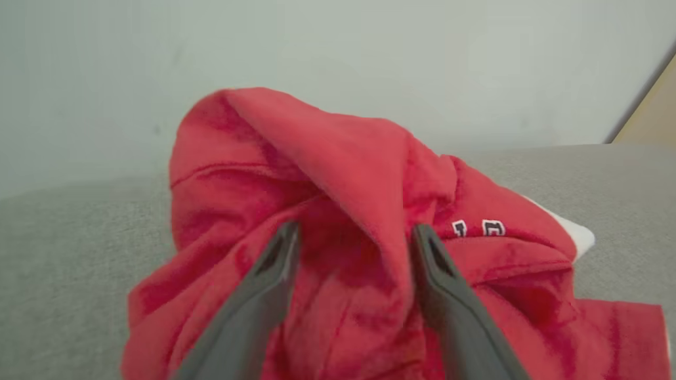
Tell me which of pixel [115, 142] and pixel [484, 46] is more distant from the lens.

pixel [484, 46]

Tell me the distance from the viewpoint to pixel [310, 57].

41.7 cm

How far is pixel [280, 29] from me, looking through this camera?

38.5 cm

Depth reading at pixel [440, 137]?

58.7 cm

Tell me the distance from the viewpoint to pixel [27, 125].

34.5 cm

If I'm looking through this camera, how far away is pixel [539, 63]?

56.7 cm

